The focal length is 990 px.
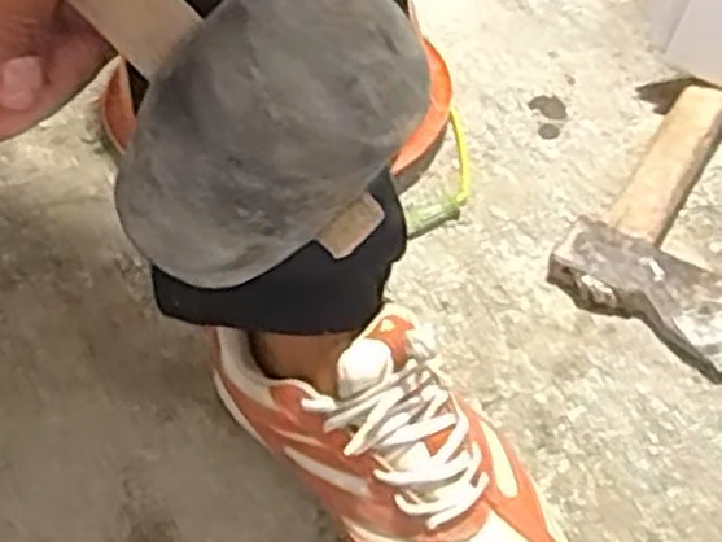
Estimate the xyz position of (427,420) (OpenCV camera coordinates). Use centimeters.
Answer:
(3.4, 7.5, 51.1)

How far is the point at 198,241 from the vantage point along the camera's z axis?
30.9cm

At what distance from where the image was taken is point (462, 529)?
513 millimetres

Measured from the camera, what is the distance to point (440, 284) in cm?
69.8

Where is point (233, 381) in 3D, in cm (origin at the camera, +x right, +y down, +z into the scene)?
(-6.9, 5.9, 54.9)

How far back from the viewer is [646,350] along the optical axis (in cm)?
65.3

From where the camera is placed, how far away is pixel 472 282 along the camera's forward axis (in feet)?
2.29

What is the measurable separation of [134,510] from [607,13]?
23.53 inches

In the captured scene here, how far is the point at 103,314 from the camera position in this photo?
69.2 cm

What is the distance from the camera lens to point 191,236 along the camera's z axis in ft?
1.01

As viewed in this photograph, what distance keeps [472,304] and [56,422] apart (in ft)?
0.93

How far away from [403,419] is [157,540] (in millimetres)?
184

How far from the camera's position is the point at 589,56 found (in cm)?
86.0

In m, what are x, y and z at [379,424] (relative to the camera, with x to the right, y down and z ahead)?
(0.010, 0.074, 0.497)

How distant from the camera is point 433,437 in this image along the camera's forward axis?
51.2cm
